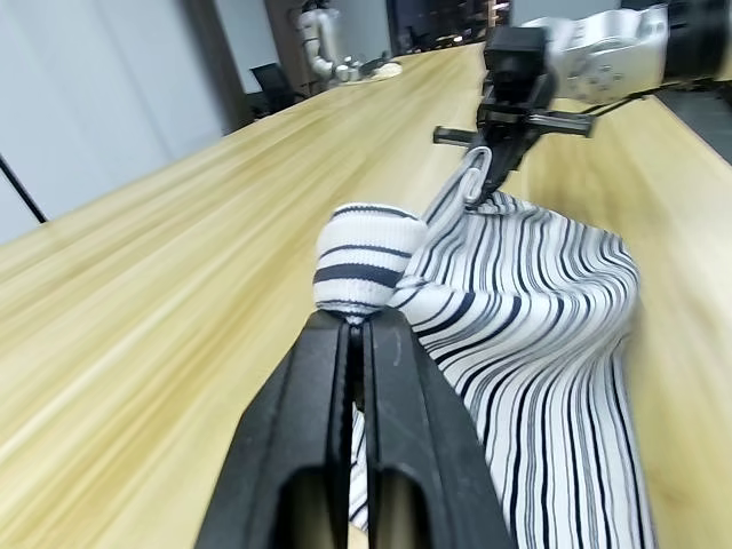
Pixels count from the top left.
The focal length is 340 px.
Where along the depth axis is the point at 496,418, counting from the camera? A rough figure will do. Approx. 20 centimeters
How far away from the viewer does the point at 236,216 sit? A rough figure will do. Approx. 59 centimeters
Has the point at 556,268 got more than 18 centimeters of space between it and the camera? Yes
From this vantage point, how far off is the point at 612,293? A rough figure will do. Approx. 24 centimeters
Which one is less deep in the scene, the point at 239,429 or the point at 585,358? The point at 239,429
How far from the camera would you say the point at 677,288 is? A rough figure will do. Approx. 29 centimeters
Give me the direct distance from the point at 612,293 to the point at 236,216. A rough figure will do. Approx. 54 centimeters
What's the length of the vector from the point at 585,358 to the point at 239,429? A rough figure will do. Approx. 24 centimeters
